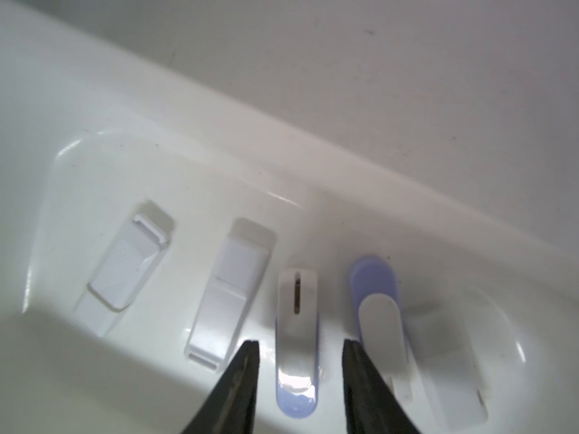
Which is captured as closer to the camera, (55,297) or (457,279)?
(457,279)

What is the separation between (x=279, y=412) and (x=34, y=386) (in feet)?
0.425

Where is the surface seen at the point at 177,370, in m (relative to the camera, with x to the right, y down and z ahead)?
(-0.055, 0.070, 0.119)

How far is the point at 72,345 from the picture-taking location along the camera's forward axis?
123mm

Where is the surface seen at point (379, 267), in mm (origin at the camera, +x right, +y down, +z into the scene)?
(36, 19, 97)

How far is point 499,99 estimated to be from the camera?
89 millimetres

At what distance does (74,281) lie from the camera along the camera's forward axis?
4.59 inches

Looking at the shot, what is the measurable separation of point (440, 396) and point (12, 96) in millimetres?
217

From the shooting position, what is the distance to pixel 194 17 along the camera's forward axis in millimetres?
94

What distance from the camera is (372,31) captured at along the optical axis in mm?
90

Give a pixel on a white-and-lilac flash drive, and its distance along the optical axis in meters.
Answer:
(296, 338), 0.101 meters

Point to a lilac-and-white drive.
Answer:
(379, 312)

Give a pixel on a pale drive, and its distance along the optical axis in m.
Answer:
[228,297], 0.108 m

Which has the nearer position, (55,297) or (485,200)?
(485,200)

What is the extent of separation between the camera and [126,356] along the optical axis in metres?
0.121

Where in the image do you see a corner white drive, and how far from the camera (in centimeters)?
[123,274], 11.0 centimeters

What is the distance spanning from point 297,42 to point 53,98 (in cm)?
10.3

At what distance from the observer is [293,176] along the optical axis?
9.9cm

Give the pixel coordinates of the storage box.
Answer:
[210, 112]

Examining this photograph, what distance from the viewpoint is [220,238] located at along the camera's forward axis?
0.348ft

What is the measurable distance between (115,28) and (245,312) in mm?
120
